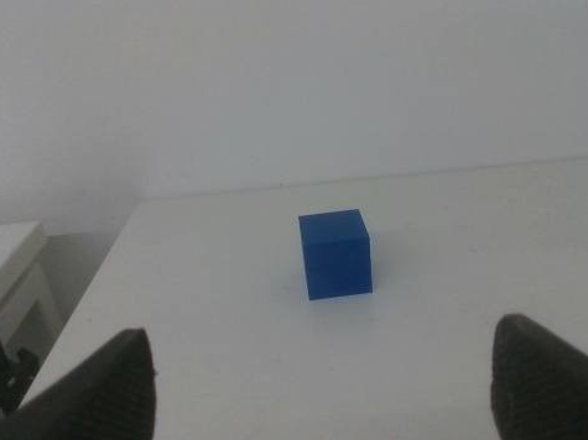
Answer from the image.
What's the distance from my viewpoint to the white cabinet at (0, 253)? Around 57.0 centimetres.
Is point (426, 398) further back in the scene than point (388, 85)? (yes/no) no
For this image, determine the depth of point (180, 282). It's 49.1 centimetres away.
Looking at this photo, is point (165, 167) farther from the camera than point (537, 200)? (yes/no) yes
